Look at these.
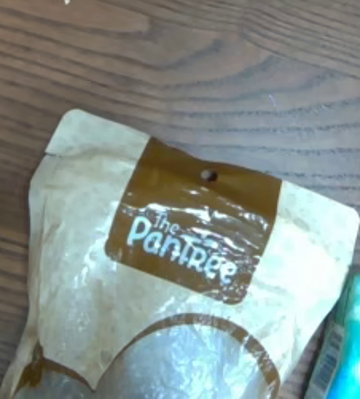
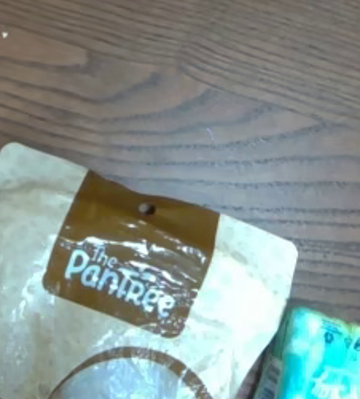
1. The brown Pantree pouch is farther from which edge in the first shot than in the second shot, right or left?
left
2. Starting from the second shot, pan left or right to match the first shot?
left
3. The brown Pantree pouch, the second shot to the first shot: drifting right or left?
right
